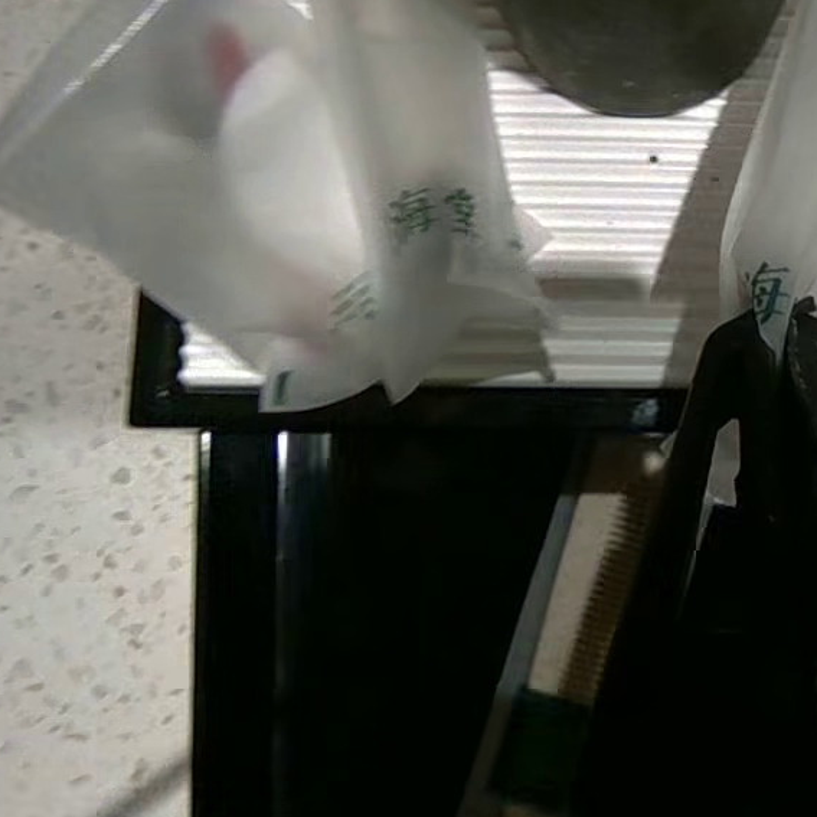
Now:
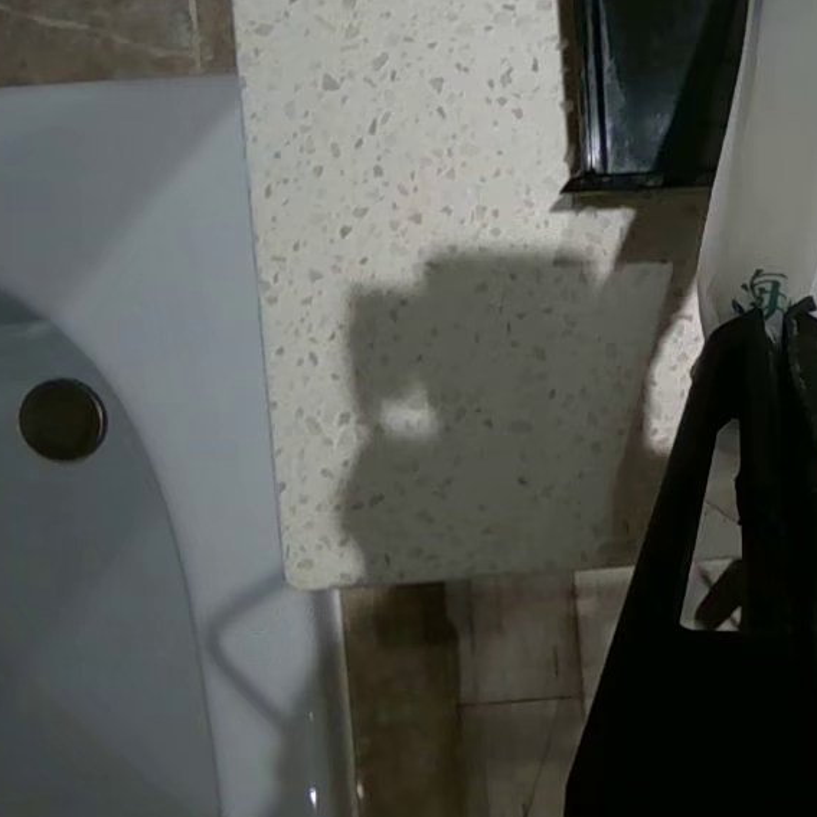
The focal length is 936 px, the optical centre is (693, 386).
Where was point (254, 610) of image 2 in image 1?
out of view
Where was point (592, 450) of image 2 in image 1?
out of view
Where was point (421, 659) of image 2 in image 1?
out of view
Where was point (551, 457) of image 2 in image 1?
out of view
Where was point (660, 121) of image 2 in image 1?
out of view
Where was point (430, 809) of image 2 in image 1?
out of view
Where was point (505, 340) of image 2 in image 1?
out of view
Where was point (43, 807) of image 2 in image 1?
out of view
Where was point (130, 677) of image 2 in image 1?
out of view
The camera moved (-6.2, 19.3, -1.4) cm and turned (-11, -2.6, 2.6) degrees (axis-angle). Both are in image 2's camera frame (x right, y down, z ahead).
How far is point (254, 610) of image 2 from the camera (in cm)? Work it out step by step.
Same point in image 1: out of view, so can't triangulate
Depth by eye ≈ 51.5 cm
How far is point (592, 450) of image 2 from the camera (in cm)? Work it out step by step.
Same point in image 1: out of view, so can't triangulate
Depth by eye ≈ 28.7 cm
